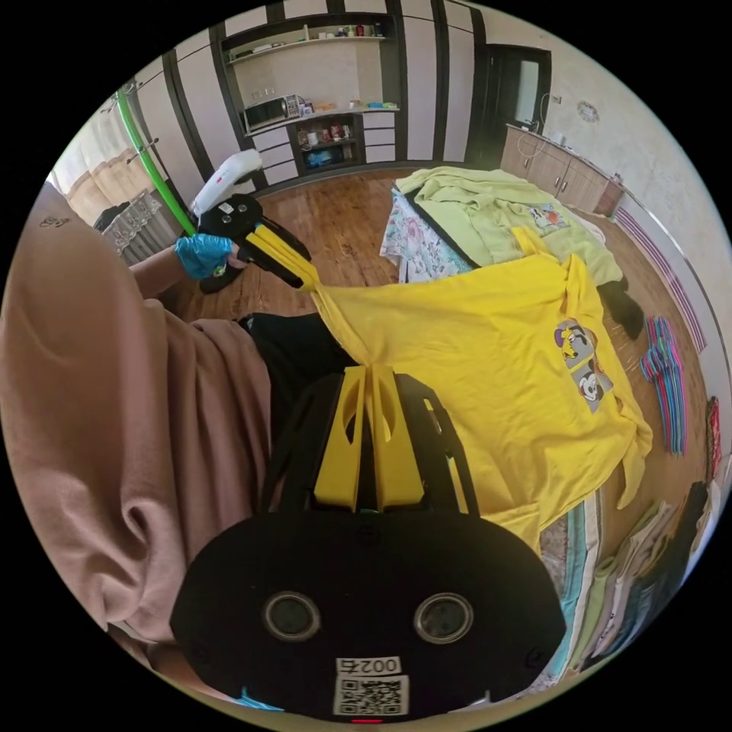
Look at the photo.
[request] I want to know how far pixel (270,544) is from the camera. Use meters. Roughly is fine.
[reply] Roughly 0.04 meters.
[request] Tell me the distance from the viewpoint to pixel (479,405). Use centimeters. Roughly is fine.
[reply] Roughly 29 centimeters.
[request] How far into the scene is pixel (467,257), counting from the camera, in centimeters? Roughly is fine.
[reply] Roughly 43 centimeters.
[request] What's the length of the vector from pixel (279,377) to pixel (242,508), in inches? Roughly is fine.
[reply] Roughly 6 inches.
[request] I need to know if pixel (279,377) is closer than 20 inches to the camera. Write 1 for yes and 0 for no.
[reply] 1
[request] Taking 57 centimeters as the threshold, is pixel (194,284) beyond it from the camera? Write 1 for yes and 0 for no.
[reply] 1
